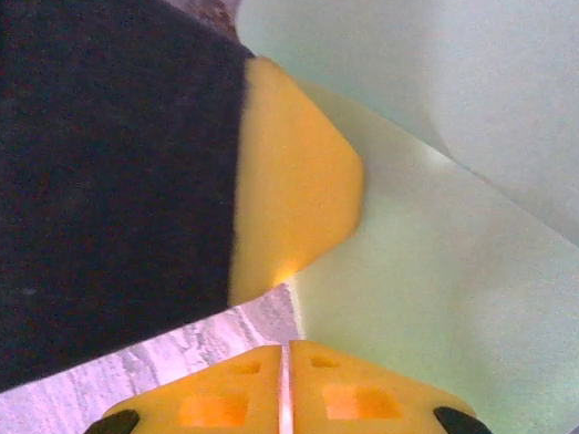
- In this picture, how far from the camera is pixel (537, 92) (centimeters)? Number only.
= 7.4
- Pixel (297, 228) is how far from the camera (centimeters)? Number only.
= 6.8
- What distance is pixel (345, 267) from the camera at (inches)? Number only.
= 3.8
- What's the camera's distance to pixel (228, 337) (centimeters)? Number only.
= 11.7
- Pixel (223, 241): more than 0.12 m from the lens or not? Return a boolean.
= False
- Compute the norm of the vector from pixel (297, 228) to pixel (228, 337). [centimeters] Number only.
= 6.0
